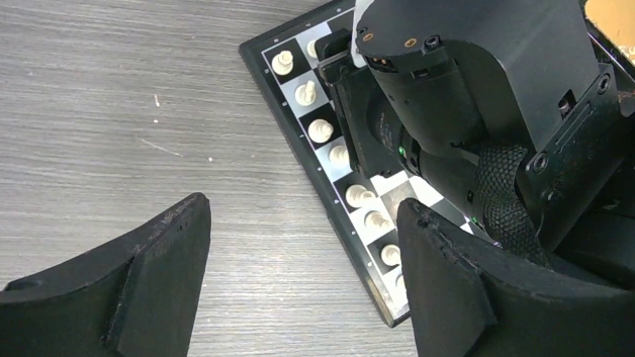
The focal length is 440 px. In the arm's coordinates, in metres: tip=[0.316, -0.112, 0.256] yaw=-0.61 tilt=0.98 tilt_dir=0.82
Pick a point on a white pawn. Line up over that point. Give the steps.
White pawn: pixel (304, 94)
Where the gripper would land: (249, 197)
Gap right in the image ≈ 0.043 m
Gap up in the image ≈ 0.086 m
Image right, in the arm's axes = (cos(yaw), sin(yaw)) = (cos(-0.61), sin(-0.61)) = (0.820, -0.573)
Image up, in the arm's axes = (-sin(yaw), cos(yaw)) = (0.573, 0.820)
Move = gap right · image right + gap up · image up = 0.043 · (0.820, -0.573) + 0.086 · (0.573, 0.820) = (0.085, 0.046) m
Goal = tip + move = (0.316, -0.112) + (0.085, 0.046) = (0.401, -0.066) m
Length of the move = √(0.085² + 0.046²) = 0.097 m
Already lined up (within 0.02 m)? 0.097 ≥ 0.02, so no
